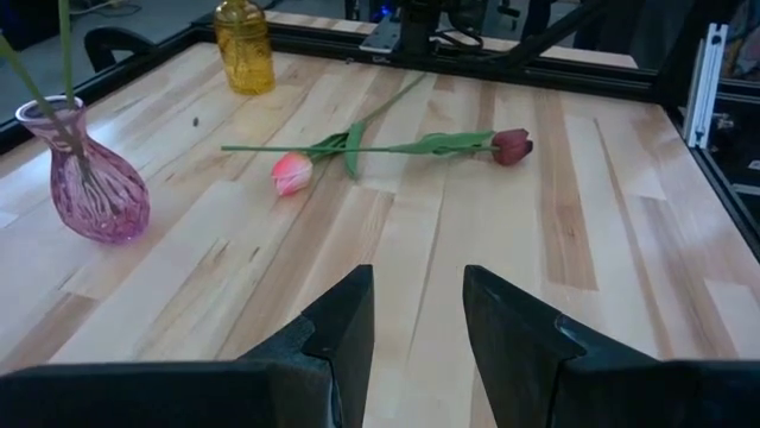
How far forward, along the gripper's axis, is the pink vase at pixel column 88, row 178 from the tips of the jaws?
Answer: about 16.7 centimetres
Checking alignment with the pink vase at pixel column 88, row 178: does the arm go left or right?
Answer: left
